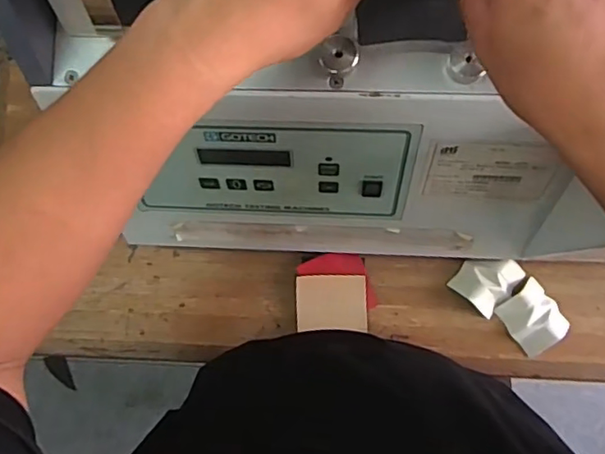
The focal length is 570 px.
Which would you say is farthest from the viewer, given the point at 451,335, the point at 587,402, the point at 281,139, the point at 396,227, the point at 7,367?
the point at 587,402

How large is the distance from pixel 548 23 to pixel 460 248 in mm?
299

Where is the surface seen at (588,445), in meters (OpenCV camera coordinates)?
(0.637, 0.487, 1.273)

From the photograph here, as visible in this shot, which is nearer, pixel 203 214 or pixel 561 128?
pixel 561 128

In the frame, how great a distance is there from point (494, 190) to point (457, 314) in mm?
192

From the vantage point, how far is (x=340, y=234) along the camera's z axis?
51.8 cm

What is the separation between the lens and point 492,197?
458 mm

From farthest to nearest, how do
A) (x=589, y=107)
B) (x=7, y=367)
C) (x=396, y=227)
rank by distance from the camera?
(x=396, y=227) > (x=7, y=367) > (x=589, y=107)

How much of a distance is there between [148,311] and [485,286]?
13.97 inches

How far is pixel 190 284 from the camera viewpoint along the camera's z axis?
61.6cm

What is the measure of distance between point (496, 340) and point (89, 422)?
111.7 cm

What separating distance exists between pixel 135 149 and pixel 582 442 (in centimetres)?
133.3

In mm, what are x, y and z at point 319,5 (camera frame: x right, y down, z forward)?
(8, -101, 264)

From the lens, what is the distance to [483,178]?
1.434 feet

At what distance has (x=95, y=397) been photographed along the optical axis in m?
1.374

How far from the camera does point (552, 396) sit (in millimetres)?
1326

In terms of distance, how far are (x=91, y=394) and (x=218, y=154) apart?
113.3 centimetres

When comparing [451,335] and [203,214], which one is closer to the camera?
[203,214]

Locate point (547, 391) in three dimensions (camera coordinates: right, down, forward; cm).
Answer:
(57.2, 38.3, 133.3)

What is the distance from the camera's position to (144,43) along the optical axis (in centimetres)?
25.3

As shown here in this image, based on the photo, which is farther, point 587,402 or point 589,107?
point 587,402

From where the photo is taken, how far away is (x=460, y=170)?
428 millimetres

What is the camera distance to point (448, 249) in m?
0.532
